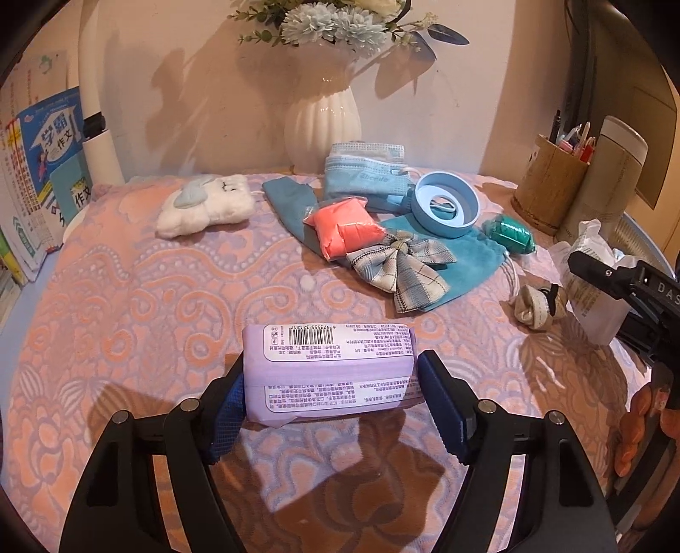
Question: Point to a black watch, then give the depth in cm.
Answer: Not visible.

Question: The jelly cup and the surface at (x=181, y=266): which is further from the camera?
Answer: Not visible.

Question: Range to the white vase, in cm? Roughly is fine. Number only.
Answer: 24

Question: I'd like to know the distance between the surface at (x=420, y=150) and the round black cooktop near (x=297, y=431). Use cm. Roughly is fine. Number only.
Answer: No round black cooktop visible.

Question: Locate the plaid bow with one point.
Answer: (x=395, y=266)

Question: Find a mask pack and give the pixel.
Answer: (x=361, y=177)

